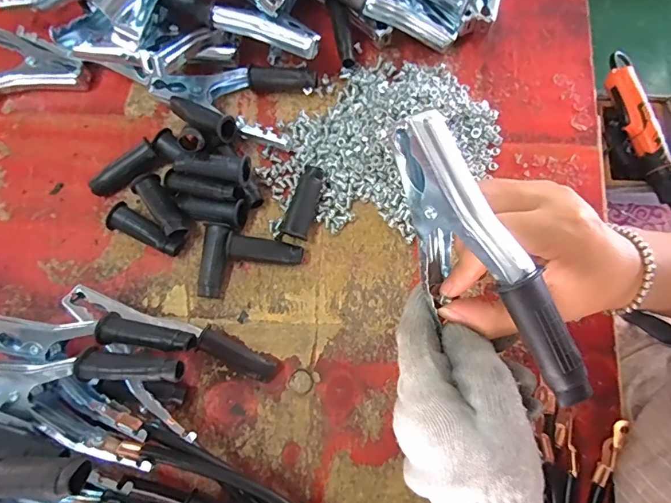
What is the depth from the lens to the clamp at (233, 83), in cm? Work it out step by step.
Edge pixels: (150, 93), (287, 139)
True size parallel to the image plane ≈ 13.0 cm
Apparent size = √((287 - 150)² + (139 - 93)²) = 145 px
Focal length ≈ 430 px
Distance from the camera = focal length × true size / apparent size = 430 × 13.0 / 145 = 38.6 cm
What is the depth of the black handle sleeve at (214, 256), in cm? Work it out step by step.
Edge pixels: (219, 224), (209, 298)
True size parallel to the image plane ≈ 6.2 cm
Apparent size = √((219 - 209)² + (298 - 224)²) = 75 px
Distance from the camera = focal length × true size / apparent size = 430 × 6.2 / 75 = 35.5 cm
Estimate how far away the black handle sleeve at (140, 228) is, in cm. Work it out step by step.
Edge pixels: (109, 211), (179, 252)
True size parallel to the image plane ≈ 6.8 cm
Apparent size = √((179 - 109)² + (252 - 211)²) = 81 px
Distance from the camera = focal length × true size / apparent size = 430 × 6.8 / 81 = 36.1 cm
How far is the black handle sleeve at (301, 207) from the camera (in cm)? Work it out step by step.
Edge pixels: (318, 167), (291, 237)
True size parallel to the image plane ≈ 6.3 cm
Apparent size = √((318 - 291)² + (237 - 167)²) = 75 px
Distance from the camera = focal length × true size / apparent size = 430 × 6.3 / 75 = 36.1 cm
